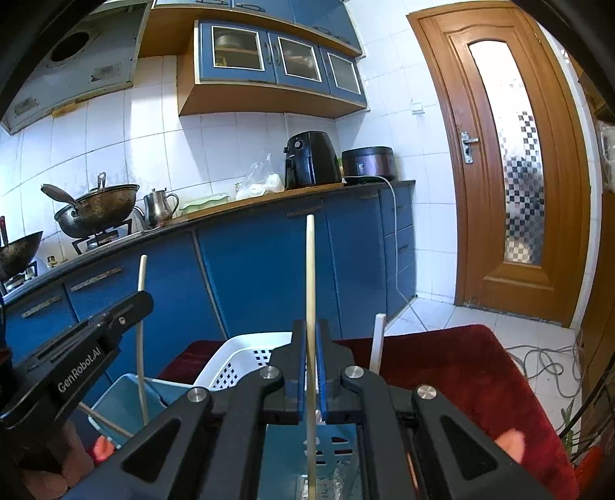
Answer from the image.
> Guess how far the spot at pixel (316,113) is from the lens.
1.298 m
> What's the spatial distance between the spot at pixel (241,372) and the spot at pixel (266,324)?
0.462 m
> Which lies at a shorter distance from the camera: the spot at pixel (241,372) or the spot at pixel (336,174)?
the spot at pixel (241,372)
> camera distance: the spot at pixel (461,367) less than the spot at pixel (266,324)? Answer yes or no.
yes
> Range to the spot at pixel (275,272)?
0.722 m
